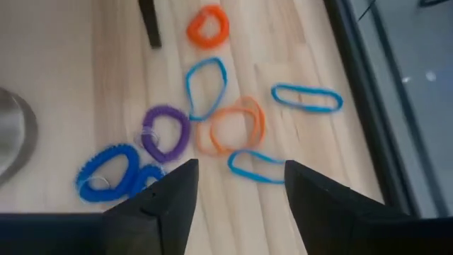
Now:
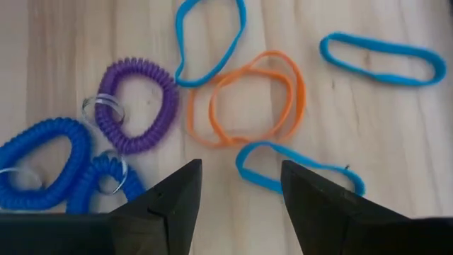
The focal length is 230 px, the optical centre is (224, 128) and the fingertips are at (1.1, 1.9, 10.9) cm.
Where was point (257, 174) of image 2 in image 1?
[241, 169]
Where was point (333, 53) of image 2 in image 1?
[279, 95]
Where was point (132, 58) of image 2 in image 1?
[160, 105]
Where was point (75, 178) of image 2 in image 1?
[132, 180]
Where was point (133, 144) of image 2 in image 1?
[166, 157]
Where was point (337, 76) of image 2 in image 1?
[283, 108]
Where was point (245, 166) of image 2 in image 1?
[233, 165]
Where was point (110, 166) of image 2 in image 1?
[153, 171]
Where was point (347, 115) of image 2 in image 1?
[291, 131]
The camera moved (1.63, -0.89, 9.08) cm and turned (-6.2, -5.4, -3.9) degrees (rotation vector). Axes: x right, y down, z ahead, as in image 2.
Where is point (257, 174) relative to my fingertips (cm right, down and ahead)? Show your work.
Match in image 1: (241, 169)
Lens distortion: small
Corrected for the turn = (241, 169) rotated by (6.2, 5.4, 3.9) degrees = (261, 146)
Disparity in y = 146 - 174 = -28 px
Pixels from centre = 146 - 128 = 18 px
Depth = (focal length · move down - pixels from centre · move ahead) / disparity = (230 · (-0.89) - 18 · 9.08) / (-28) = (-204.7 - 163.44) / (-28) = -368.14 / (-28) = 13.1 cm
Right of the camera = (x - centre x) · depth / focal length = (257 - 224) · 13.1 / 230 = 1.9 cm
Down from the camera = (y - centre y) · depth / focal length = (174 - 128) · 13.1 / 230 = 2.6 cm
From the fingertips = (right, down, depth) - fingertips = (1.9, 2.6, 13.1) - (1.1, 1.9, 10.9) = (0.8, 0.7, 2.2) cm
Would the fingertips close on that exact spot? no
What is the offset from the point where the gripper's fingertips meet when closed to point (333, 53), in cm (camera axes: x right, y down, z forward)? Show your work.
Match in image 1: (279, 95)
Lens distortion: small
Corrected for the turn = (279, 95) rotated by (6.2, 5.4, 3.9) degrees = (307, 73)
Disparity in x = 307 - 333 = -26 px
Pixels from centre = 307 - 224 = 83 px
Depth = (focal length · move right - pixels from centre · move ahead) / disparity = (230 · 1.63 - 83 · 9.08) / (-26) = (374.9 - 753.64) / (-26) = -378.74 / (-26) = 14.6 cm
Right of the camera = (x - centre x) · depth / focal length = (333 - 224) · 14.6 / 230 = 6.9 cm
Down from the camera = (y - centre y) · depth / focal length = (53 - 128) · 14.6 / 230 = -4.8 cm
From the fingertips = (right, down, depth) - fingertips = (6.9, -4.8, 14.6) - (1.1, 1.9, 10.9) = (5.8, -6.7, 3.7) cm
Would the fingertips close on that exact spot? no
